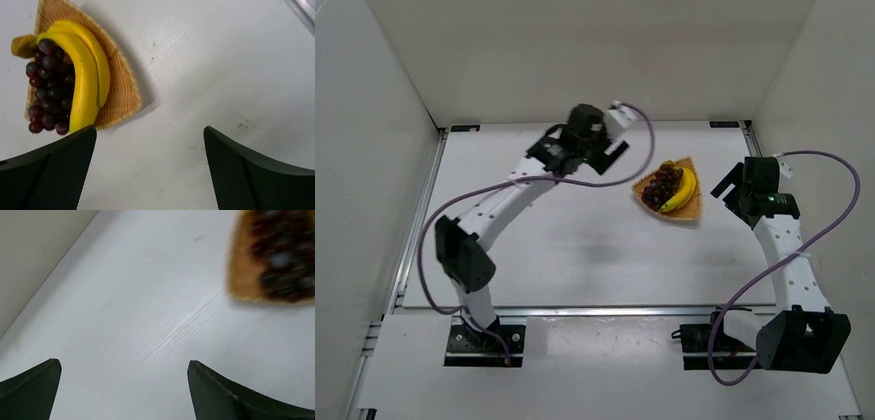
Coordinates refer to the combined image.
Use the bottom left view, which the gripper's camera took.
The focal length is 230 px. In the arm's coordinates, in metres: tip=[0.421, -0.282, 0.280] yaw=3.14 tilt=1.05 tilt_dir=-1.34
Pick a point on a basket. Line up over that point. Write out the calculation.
Basket: pixel (239, 260)
Going straight down, the gripper lands at: (187, 365)
Gap right in the image ≈ 0.089 m
Gap up in the image ≈ 0.158 m
Image right, in the arm's axes = (cos(yaw), sin(yaw)) = (cos(3.14), sin(3.14)) = (-1.000, 0.002)
Image up, in the arm's axes = (-sin(yaw), cos(yaw)) = (-0.002, -1.000)
Move = gap right * image right + gap up * image up = 0.089 * (-1.000, 0.002) + 0.158 * (-0.002, -1.000) = (-0.089, -0.158) m
Target = tip + move = (0.421, -0.282) + (-0.089, -0.158) = (0.332, -0.440) m
Distance to move = sqrt((-0.089)^2 + (-0.158)^2) = 0.181 m
Lined up already (within 0.02 m)? 0.181 >= 0.02, so no
